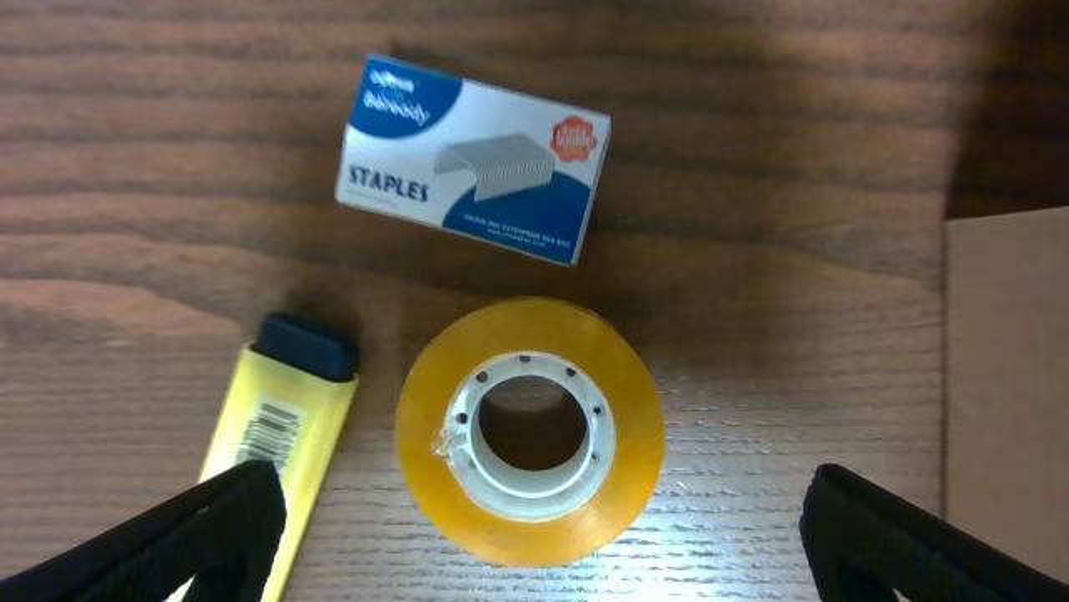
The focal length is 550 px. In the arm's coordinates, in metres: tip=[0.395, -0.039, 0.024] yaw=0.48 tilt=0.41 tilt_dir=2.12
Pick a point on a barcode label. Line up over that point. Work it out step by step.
Barcode label: pixel (273, 428)
Where the gripper would land: (538, 436)
Offset right in the picture ~ -0.057 m
Offset up in the picture ~ 0.005 m
Picture right, in the arm's axes = (cos(yaw), sin(yaw)) = (cos(0.48), sin(0.48)) = (0.887, 0.462)
Picture up, in the arm's axes = (-sin(yaw), cos(yaw)) = (-0.462, 0.887)
Move = offset right * picture right + offset up * picture up = -0.057 * (0.887, 0.462) + 0.005 * (-0.462, 0.887) = (-0.053, -0.022) m
Target = tip + move = (0.395, -0.039) + (-0.053, -0.022) = (0.342, -0.061) m
Distance to move = sqrt((-0.053)**2 + (-0.022)**2) = 0.057 m
Lined up before the move (within 0.02 m)? 0.057 >= 0.02, so no
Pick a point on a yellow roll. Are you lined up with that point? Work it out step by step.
Yellow roll: pixel (547, 515)
Where the gripper would land: (538, 436)
Offset right in the picture ~ 0.002 m
Offset up in the picture ~ -0.011 m
Picture right, in the arm's axes = (cos(yaw), sin(yaw)) = (cos(0.48), sin(0.48)) = (0.887, 0.462)
Picture up, in the arm's axes = (-sin(yaw), cos(yaw)) = (-0.462, 0.887)
Move = offset right * picture right + offset up * picture up = 0.002 * (0.887, 0.462) + (-0.011) * (-0.462, 0.887) = (0.007, -0.009) m
Target = tip + move = (0.395, -0.039) + (0.007, -0.009) = (0.402, -0.048) m
Distance to move = sqrt(0.007**2 + (-0.009)**2) = 0.011 m
Lined up (within 0.02 m)? 0.011 < 0.02, so yes
